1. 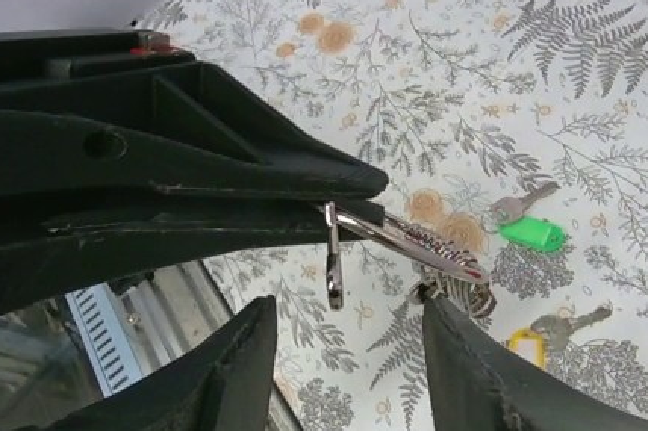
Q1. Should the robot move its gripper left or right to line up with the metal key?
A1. right

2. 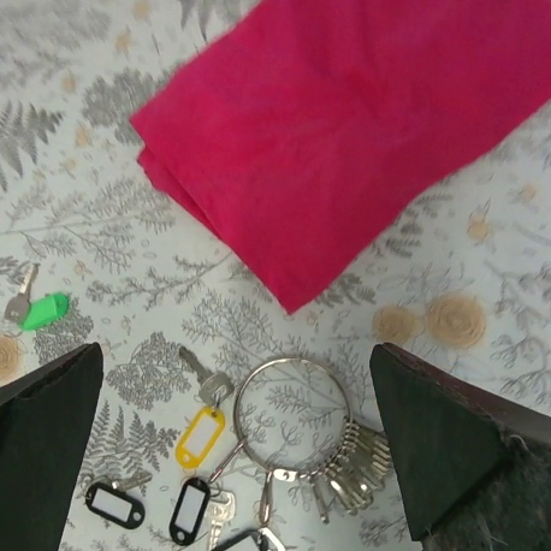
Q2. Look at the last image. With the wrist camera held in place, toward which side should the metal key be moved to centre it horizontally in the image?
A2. right

